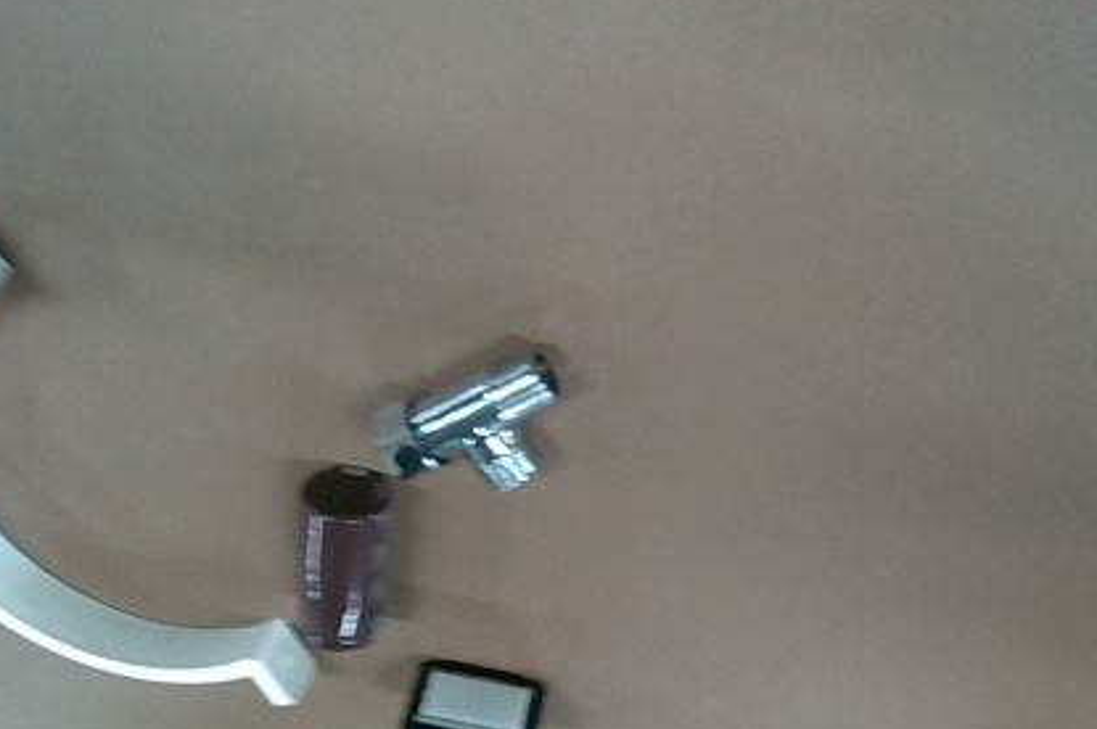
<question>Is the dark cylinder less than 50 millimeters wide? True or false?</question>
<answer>True.</answer>
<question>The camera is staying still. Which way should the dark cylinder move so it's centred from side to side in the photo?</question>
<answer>Right.</answer>
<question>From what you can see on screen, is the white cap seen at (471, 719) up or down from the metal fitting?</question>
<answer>Down.</answer>
